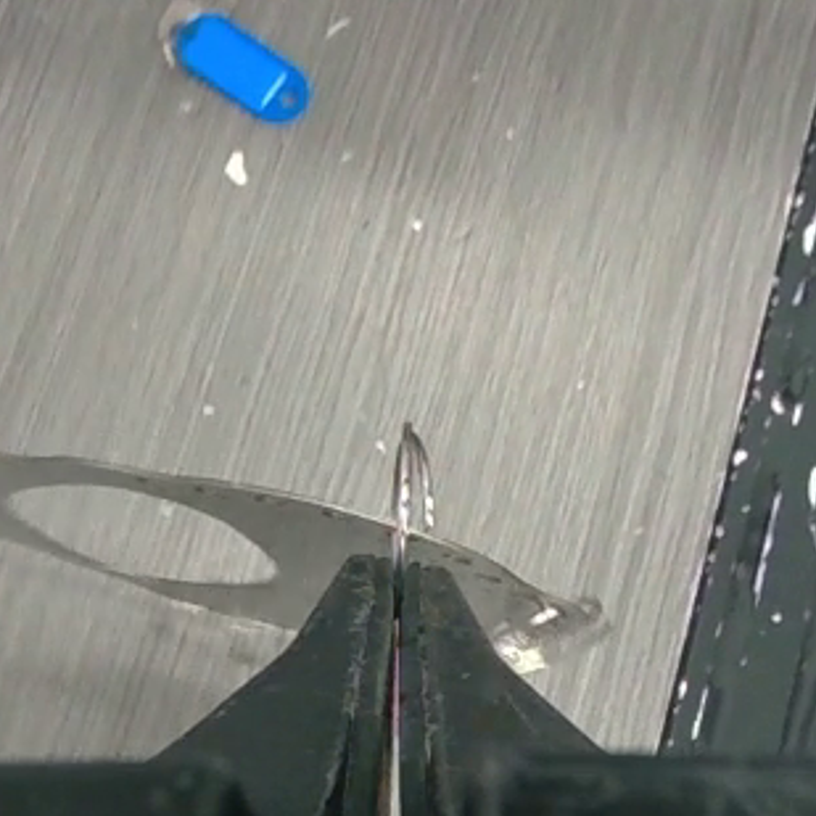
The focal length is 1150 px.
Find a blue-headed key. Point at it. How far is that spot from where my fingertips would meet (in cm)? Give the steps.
Where the fingertips would meet: pixel (389, 580), depth ≈ 14.9 cm
Blue-headed key: pixel (225, 59), depth ≈ 38.3 cm
Forward = object depth - fingertip depth = 38.3 - 14.9 = 23.4 cm
Right of the fingertips ≈ -5.9 cm
Down from the fingertips ≈ -14.7 cm
Total distance = √(forward² + right² + down²) = √(23.4² + (-5.9)² + (-14.7)²) = 28.3 cm
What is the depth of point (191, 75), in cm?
38.5
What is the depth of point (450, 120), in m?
0.40
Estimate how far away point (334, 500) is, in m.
0.37
